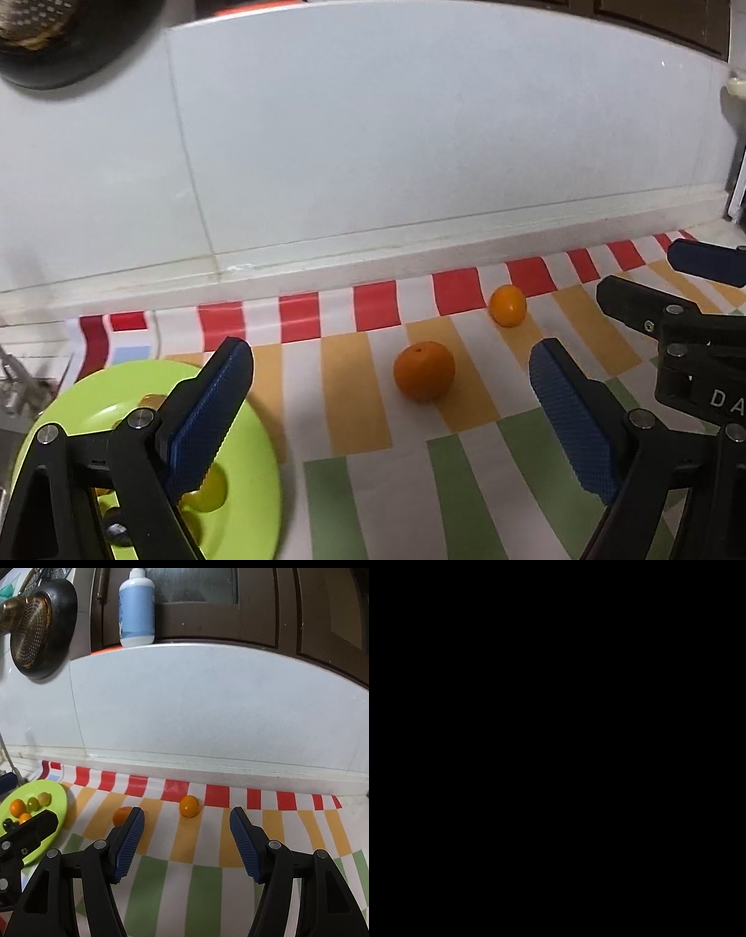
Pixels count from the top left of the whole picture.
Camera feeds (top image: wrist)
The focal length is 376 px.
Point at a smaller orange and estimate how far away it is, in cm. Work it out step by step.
Location: (507, 305)
Edges: (487, 306), (527, 306)
Apparent size = 527 - 487 = 40 px
Physical size: about 3.2 cm
Depth = focal length * physical size / apparent size = 376 * 3.2 / 40 = 30.1 cm
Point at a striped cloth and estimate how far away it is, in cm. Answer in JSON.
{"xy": [372, 466], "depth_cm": 19.8}
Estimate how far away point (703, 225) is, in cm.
41.9
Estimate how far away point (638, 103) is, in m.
0.316
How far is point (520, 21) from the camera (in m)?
0.252
